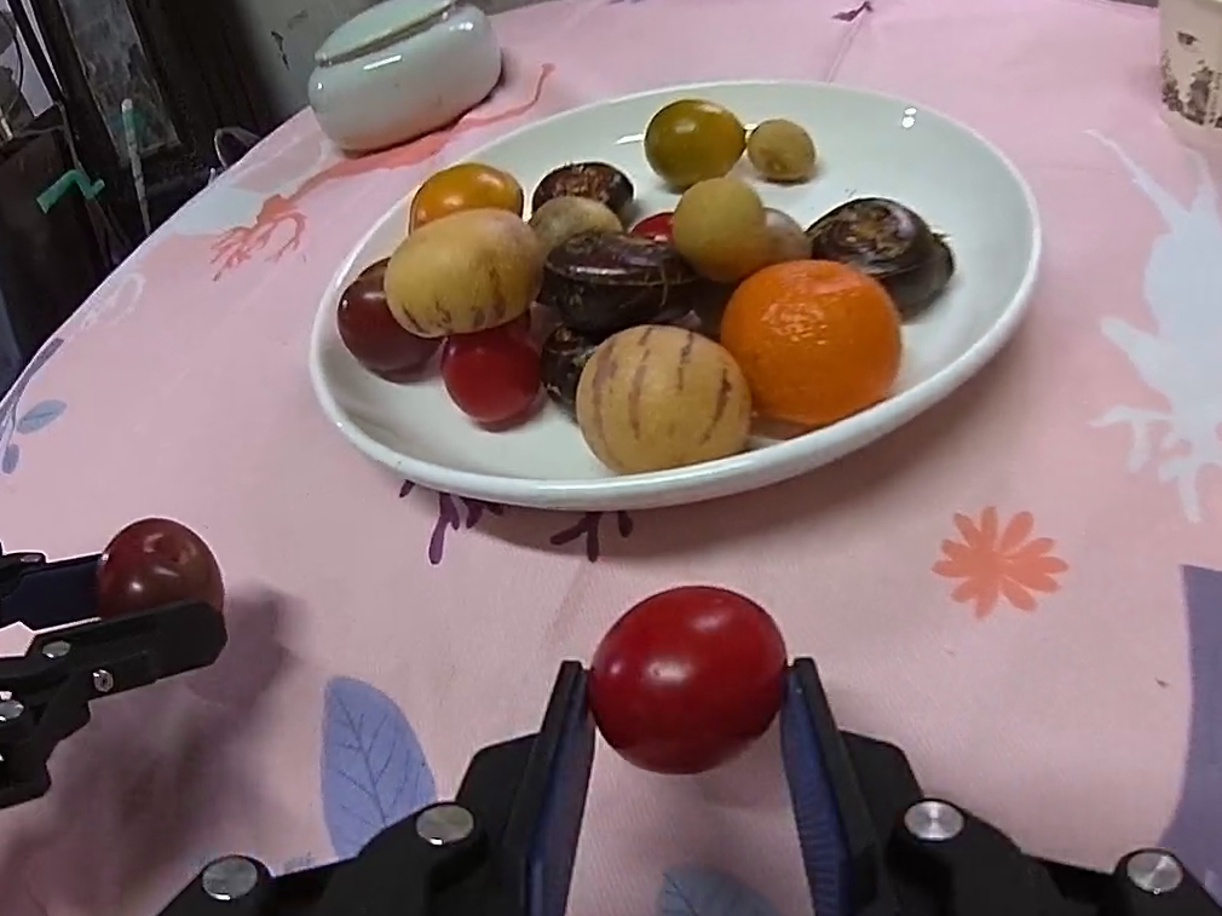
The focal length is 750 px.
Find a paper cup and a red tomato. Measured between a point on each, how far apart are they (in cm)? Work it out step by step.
Paper cup: at (1217, 50), depth ≈ 24.1 cm
Red tomato: at (691, 674), depth ≈ 10.8 cm
Gap across the image ≈ 34.7 cm
Depth gap = 24.1 - 10.8 = 13.3 cm
Distance = √(gap across the image² + depth gap²) = √(34.7² + 13.3²) = 37.2 cm
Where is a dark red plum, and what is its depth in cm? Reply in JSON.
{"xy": [159, 568], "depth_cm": 15.4}
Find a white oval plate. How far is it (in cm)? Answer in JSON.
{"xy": [993, 189], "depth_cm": 23.3}
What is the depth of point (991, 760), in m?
0.145
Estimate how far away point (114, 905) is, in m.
0.145
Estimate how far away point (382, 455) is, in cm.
18.4
